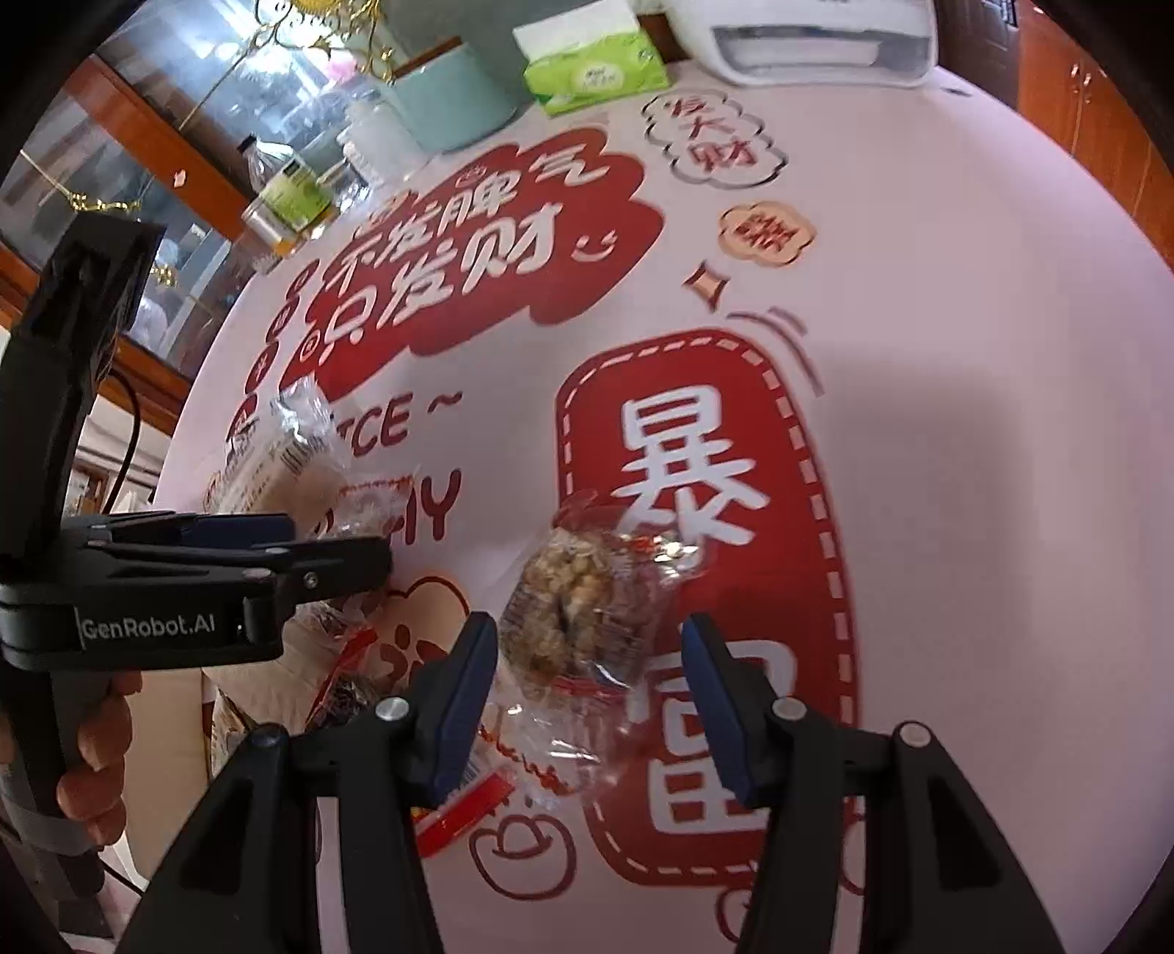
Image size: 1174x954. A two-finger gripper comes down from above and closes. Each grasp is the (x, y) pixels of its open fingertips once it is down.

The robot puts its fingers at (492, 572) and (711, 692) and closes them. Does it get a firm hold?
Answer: Yes

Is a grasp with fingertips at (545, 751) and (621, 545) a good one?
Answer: No

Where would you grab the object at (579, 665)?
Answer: [[479, 627], [729, 647]]

